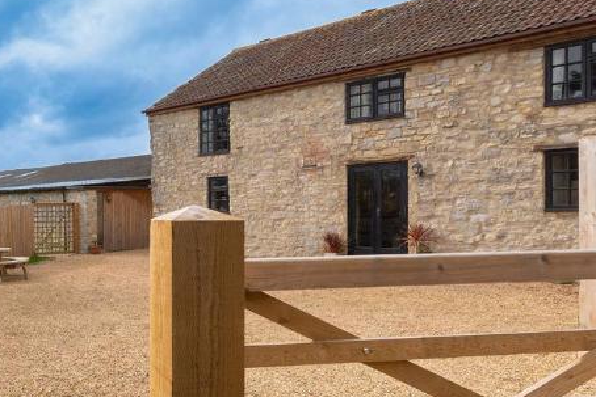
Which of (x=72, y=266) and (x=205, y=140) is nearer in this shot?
(x=72, y=266)

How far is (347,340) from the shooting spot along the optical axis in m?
2.13

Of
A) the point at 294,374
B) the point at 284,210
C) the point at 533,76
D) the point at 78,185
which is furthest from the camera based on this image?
the point at 78,185

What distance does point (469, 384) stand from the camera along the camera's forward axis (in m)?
5.73

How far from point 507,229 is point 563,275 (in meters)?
12.0

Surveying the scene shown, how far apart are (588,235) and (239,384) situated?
6.15 m

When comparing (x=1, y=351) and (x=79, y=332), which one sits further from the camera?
(x=79, y=332)

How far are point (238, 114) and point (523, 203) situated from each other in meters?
8.09

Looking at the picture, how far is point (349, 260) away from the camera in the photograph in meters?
2.09

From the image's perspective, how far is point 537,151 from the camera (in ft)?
45.1

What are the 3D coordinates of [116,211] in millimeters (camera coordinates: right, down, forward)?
(-6424, 463, 21229)

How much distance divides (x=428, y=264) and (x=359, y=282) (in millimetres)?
265

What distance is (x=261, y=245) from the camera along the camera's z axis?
57.5 feet

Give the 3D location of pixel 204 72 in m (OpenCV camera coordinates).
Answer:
(-3.29, -4.25, 21.35)

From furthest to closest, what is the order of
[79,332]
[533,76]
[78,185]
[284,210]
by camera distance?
1. [78,185]
2. [284,210]
3. [533,76]
4. [79,332]

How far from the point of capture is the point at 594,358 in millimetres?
2491

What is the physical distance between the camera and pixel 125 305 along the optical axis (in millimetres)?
9612

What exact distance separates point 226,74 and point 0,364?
15.5 m

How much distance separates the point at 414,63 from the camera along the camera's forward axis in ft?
50.5

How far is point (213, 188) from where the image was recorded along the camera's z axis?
1885 cm

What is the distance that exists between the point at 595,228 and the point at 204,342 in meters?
6.17

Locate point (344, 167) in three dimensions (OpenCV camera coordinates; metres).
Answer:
(1.04, -0.75, 16.34)

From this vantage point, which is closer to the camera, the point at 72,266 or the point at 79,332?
the point at 79,332
